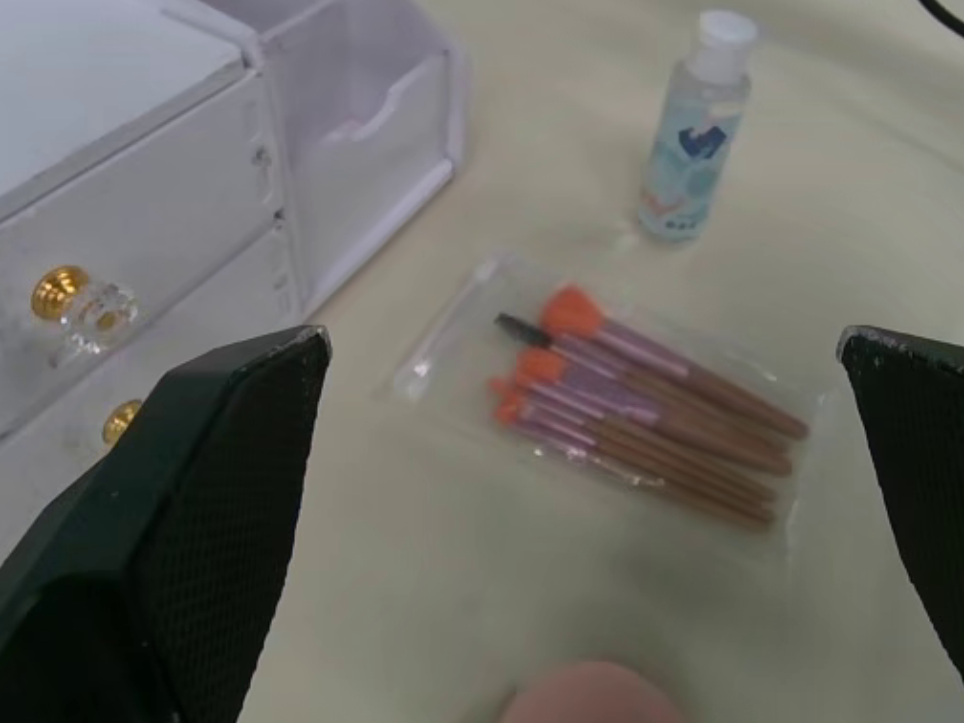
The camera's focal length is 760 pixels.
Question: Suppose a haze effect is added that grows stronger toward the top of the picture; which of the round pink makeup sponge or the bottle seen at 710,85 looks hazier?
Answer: the bottle

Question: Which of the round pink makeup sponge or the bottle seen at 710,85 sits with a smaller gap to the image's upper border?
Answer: the bottle

